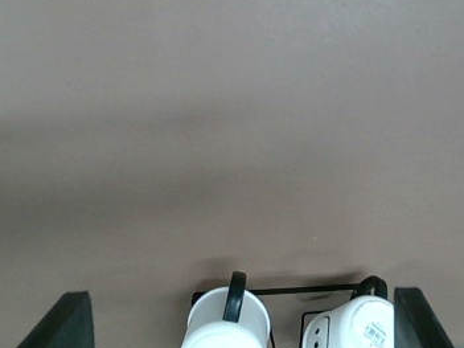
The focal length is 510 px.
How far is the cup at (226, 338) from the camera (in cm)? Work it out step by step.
True span: about 8.2 cm
Endpoints: (185, 334), (266, 343)
Span in the image = sqrt((266 - 185)^2 + (343 - 334)^2) = 81 px
Distance = focal length * true span / span in the image = 510 * 8.2 / 81 = 51.6 cm
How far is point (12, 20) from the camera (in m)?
0.592
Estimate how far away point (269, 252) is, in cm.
64.4
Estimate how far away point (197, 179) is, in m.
0.627
